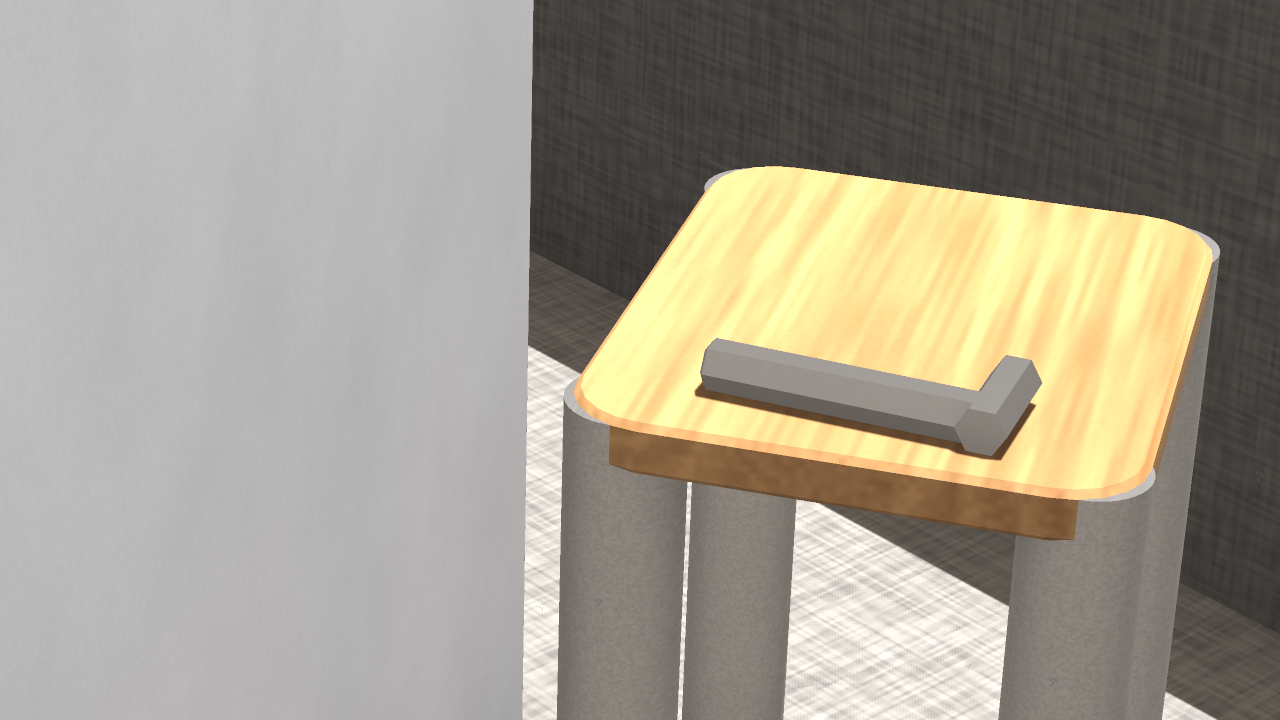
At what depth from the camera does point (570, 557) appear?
1.444 ft

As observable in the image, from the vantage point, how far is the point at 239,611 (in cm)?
40.9

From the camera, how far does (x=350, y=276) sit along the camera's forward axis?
43.8 cm

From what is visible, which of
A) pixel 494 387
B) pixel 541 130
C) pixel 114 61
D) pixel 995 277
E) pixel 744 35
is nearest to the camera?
pixel 114 61

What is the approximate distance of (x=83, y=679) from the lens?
35.7 cm

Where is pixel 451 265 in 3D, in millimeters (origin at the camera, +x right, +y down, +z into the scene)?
(-30, -15, 490)

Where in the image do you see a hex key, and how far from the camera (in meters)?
[876,393], 0.424 meters

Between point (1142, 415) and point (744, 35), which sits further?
point (744, 35)

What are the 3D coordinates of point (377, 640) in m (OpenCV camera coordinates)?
(-0.040, 0.043, 0.476)

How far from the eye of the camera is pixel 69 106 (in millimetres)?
330

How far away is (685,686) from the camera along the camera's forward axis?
54.0 cm

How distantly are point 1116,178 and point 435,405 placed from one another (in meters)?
0.186

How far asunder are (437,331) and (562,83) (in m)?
0.266

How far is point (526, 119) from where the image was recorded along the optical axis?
52.4 cm

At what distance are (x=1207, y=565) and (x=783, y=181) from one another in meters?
0.173

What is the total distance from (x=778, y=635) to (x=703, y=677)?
0.049 ft

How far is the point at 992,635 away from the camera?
61.7 centimetres

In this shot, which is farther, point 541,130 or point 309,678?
point 541,130
